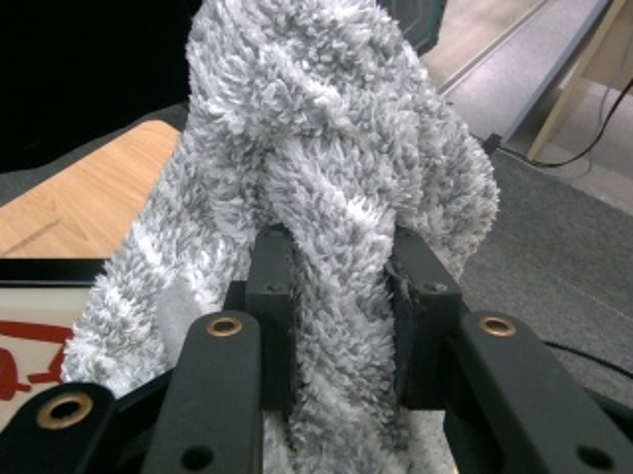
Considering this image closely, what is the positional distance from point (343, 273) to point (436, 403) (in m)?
0.030

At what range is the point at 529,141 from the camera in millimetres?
1563

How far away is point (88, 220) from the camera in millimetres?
508

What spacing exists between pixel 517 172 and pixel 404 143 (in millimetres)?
1564

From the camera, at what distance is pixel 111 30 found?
43.05 inches

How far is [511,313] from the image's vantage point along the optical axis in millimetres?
1168

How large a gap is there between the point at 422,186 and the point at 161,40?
1.340 meters

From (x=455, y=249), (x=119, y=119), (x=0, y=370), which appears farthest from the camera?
(x=119, y=119)

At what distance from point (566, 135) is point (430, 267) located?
181.1cm

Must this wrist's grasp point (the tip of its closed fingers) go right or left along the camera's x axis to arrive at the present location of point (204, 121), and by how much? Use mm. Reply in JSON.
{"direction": "left", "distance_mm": 27}

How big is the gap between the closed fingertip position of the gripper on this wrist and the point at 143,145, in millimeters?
556

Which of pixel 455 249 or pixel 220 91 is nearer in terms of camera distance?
pixel 220 91

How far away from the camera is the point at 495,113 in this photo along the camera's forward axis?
1680mm

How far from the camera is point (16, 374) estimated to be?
151 mm

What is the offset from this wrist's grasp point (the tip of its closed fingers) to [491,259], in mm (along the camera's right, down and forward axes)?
(504, 60, 1160)

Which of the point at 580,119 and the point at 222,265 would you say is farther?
the point at 580,119

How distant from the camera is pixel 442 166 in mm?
97

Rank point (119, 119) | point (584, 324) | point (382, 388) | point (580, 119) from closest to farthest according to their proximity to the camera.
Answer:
point (382, 388)
point (584, 324)
point (119, 119)
point (580, 119)

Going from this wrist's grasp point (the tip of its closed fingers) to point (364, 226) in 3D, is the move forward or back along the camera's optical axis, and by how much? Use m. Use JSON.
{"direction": "back", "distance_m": 0.027}

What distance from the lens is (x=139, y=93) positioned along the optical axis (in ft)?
4.124

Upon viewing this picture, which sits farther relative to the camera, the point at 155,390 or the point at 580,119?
the point at 580,119

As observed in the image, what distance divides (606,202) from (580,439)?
5.418ft

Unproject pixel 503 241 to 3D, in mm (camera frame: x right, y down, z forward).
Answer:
(560, 15, 1313)

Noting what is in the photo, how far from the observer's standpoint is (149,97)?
128.9 cm

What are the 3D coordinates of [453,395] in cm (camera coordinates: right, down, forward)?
(2.3, 2.7, 7.3)

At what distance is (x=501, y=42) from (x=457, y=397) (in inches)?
89.96

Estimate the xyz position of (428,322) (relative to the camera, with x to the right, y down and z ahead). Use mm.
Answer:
(19, 15, 75)
